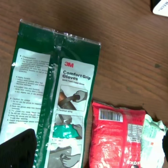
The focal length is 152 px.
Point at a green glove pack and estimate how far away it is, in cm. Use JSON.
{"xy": [48, 93], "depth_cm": 24.4}
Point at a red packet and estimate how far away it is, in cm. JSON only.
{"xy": [118, 135], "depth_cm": 26.0}
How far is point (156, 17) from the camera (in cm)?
36.7
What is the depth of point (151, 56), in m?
0.349
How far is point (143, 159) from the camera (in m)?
0.286
